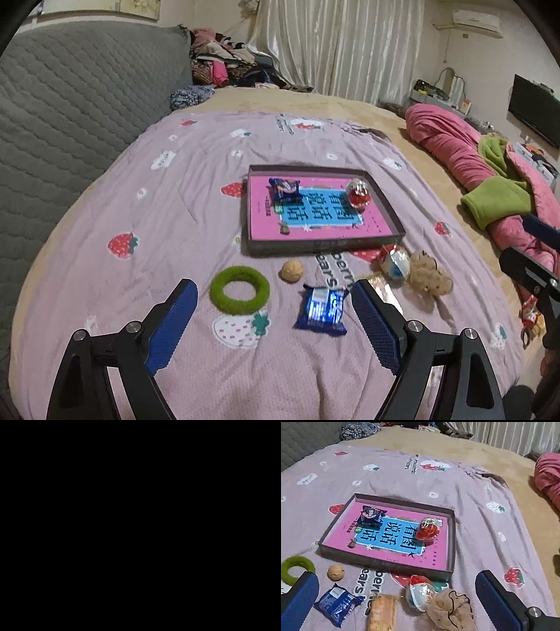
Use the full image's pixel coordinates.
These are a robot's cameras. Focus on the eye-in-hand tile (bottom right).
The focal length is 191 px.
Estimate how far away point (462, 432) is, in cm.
225.6
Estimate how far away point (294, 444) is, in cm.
85.6
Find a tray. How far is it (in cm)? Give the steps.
Pixel: (450, 546)
Endpoints: (329, 524), (455, 546)
Size in pixels = sqrt((455 - 329)**2 + (546 - 524)**2) = 128 px
Actual size ~ 32.0 cm
Depth = focal length * actual size / size in pixels = 191 * 32.0 / 128 = 47.8 cm
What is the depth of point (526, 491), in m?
0.770
